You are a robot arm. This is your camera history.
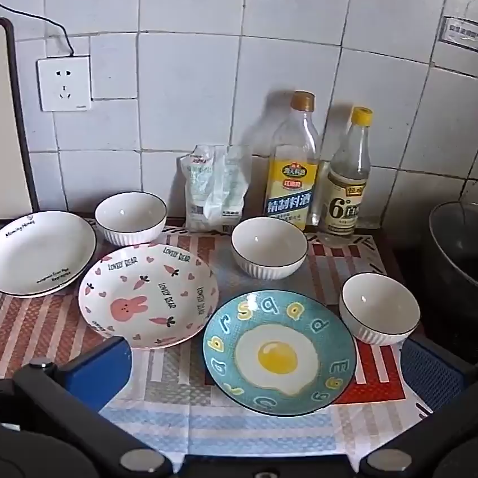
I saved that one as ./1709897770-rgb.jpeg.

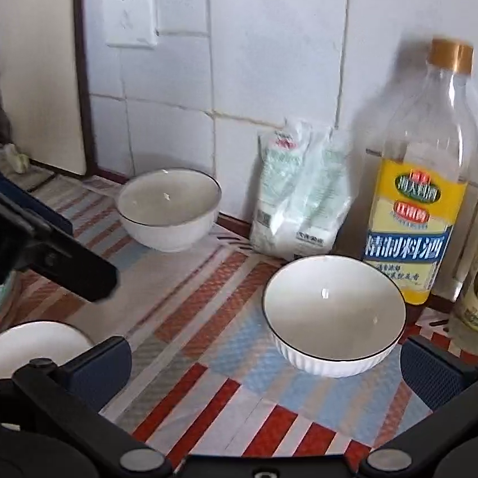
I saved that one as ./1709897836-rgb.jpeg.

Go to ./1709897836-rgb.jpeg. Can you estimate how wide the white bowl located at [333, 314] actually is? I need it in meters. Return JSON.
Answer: {"value_m": 0.116}
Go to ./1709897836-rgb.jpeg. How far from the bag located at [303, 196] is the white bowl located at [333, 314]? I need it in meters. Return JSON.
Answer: {"value_m": 0.123}
